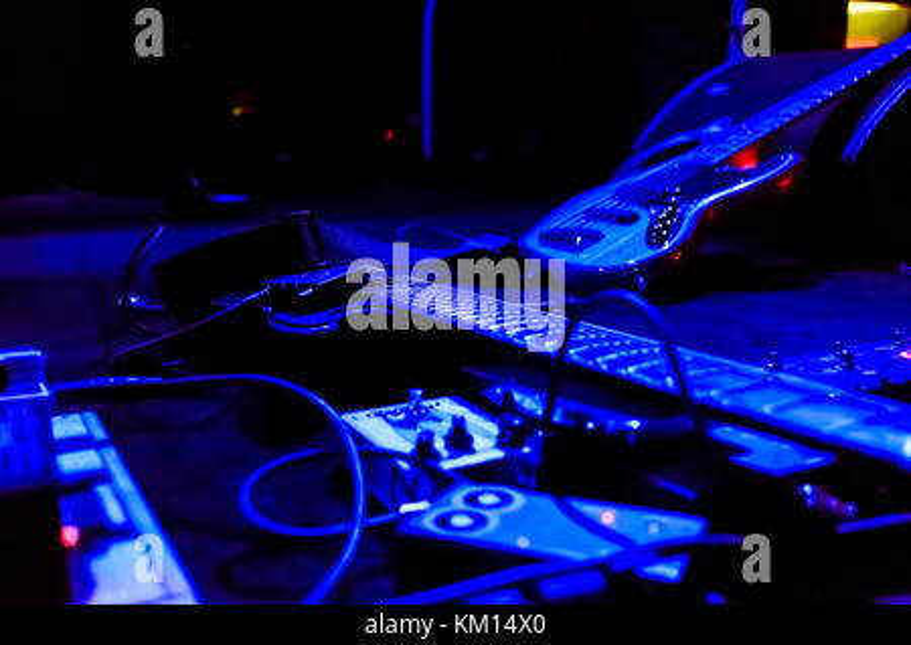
the spot at column 559, row 278 distance to camera: 130.3 cm
the guitar bridge at column 571, row 239 distance from lens: 134.2 cm
camera proximity the effects pedal at column 549, row 528 vs the spot at column 397, row 340: the effects pedal at column 549, row 528
